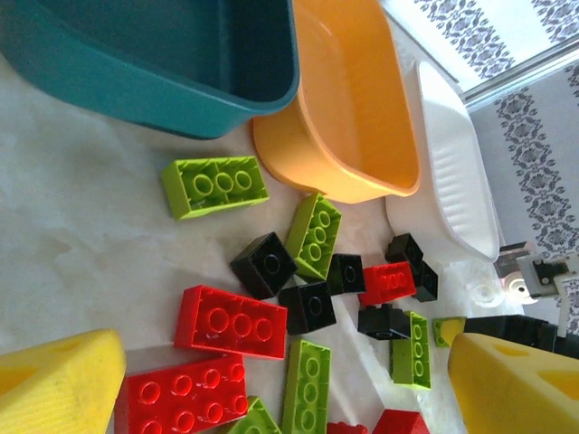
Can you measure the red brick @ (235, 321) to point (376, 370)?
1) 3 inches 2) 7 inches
2
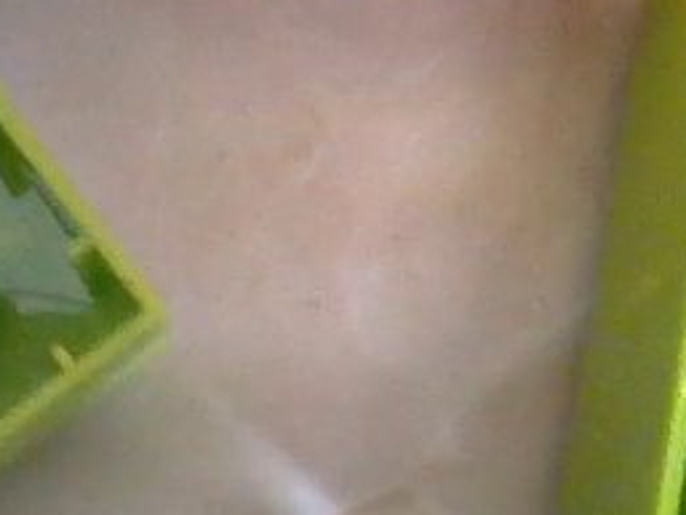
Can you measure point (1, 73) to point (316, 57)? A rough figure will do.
1 inch
